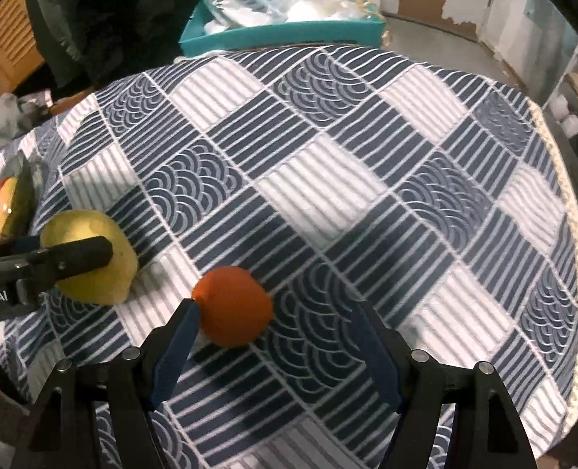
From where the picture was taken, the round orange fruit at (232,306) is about 12 cm away.
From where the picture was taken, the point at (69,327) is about 14 cm away.
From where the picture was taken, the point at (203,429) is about 11 cm away.
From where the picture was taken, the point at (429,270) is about 15 cm away.
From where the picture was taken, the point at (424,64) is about 20 cm away.
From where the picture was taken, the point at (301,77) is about 21 cm away.
